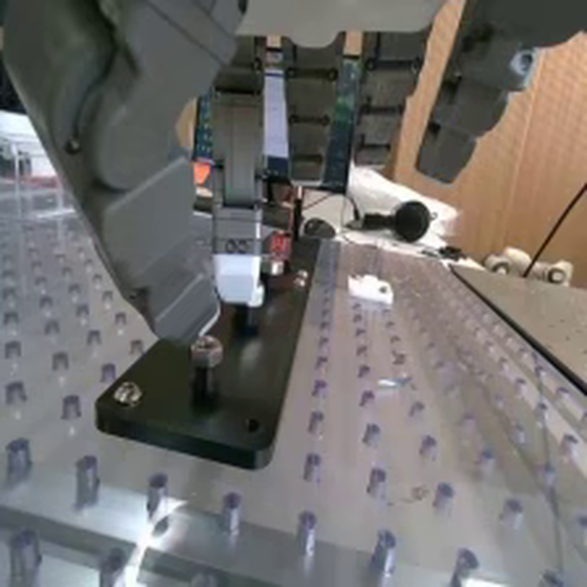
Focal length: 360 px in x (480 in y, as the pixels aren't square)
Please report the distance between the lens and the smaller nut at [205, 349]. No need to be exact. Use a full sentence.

From the viewpoint of this photo, the smaller nut at [205, 349] is 0.15 m away.

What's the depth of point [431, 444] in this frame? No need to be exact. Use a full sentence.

The z-distance from the camera to point [431, 444] is 0.15 m.

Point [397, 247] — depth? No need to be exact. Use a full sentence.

Point [397, 247] appears at a camera distance of 1.01 m.

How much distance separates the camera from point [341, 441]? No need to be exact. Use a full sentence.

The estimated depth of point [341, 441] from the camera is 0.15 m.

